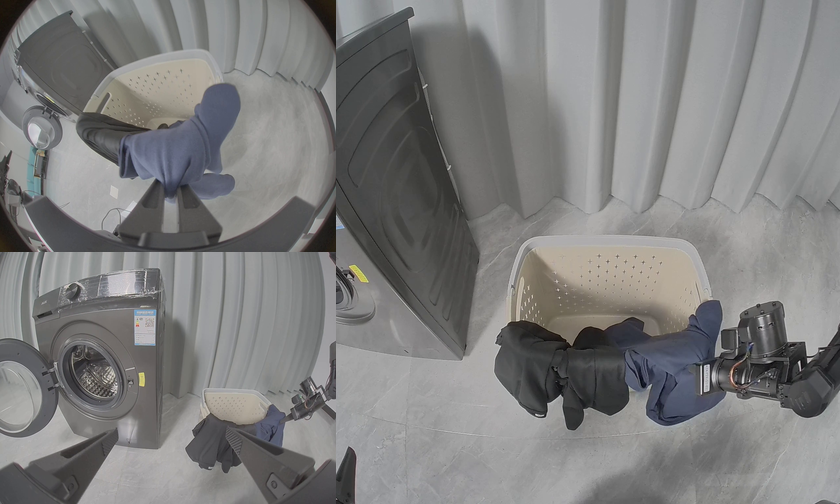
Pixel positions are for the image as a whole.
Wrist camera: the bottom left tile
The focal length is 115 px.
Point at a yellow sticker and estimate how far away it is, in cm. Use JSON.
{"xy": [141, 378], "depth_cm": 40.6}
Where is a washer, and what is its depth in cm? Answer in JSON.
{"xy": [103, 380], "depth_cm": 71.0}
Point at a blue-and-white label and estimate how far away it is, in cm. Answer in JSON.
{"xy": [145, 327], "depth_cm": 33.6}
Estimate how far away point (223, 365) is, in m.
1.001
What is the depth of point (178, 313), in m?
0.843
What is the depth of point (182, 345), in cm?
91.1
